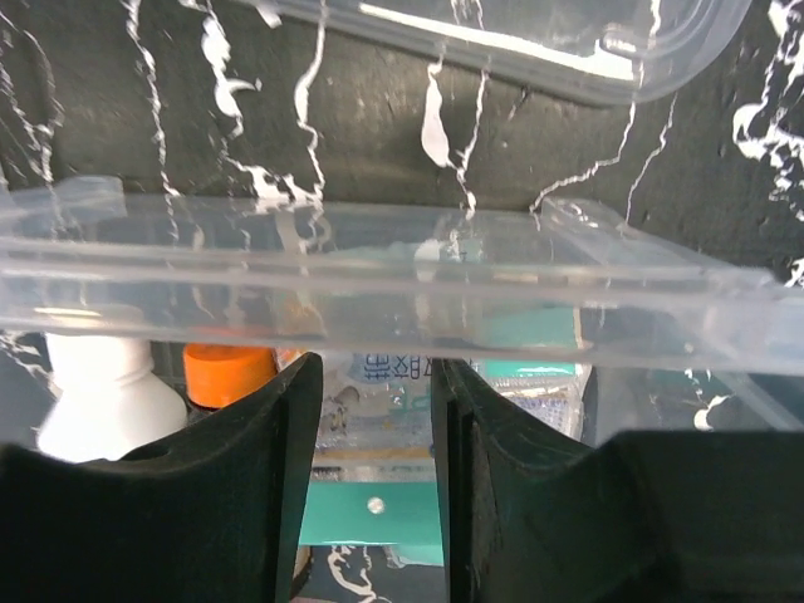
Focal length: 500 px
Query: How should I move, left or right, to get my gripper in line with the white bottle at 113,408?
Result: left
